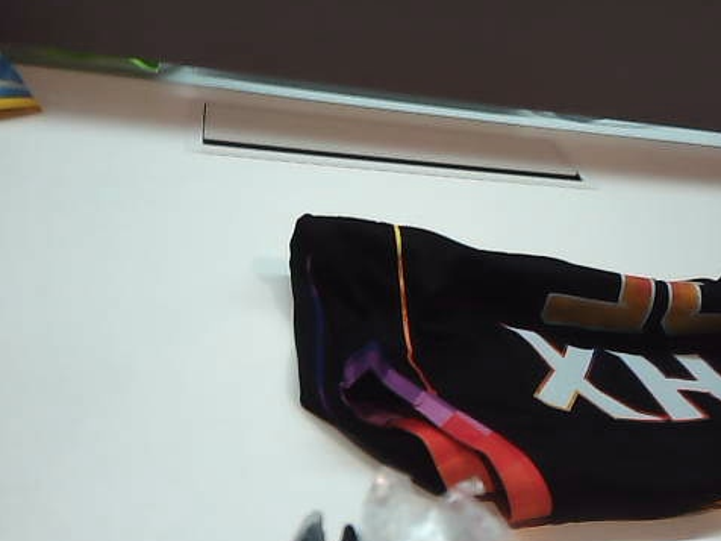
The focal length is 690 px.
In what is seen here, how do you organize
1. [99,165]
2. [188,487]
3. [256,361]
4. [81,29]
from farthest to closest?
[81,29] → [99,165] → [256,361] → [188,487]

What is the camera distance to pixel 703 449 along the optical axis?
1.182 feet

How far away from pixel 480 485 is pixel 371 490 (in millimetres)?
52

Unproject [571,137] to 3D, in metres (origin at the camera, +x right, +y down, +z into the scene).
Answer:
(0.248, -0.157, 0.796)

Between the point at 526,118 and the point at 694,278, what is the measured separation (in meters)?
0.329

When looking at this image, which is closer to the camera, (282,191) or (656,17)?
(282,191)

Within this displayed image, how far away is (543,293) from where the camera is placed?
0.441m

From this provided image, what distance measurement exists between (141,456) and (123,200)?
24.1 cm

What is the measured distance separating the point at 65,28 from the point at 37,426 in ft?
1.525

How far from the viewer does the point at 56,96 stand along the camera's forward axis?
0.643 meters

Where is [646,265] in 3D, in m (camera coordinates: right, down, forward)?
(0.238, -0.004, 0.563)

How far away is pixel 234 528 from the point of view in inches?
11.92

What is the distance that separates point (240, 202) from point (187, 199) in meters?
0.039

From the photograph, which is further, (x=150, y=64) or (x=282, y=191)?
(x=150, y=64)

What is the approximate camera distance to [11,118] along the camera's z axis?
0.590 metres

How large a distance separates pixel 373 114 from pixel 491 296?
14.25 inches

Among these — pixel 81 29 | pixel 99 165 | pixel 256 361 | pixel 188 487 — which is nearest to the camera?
pixel 188 487

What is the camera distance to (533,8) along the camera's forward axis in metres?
0.704

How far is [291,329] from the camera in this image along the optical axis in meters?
0.421

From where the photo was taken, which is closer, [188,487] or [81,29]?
[188,487]

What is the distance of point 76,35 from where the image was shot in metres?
0.670

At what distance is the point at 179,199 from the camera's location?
1.731 feet

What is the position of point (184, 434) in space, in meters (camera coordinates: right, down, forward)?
(-0.086, 0.080, 0.342)
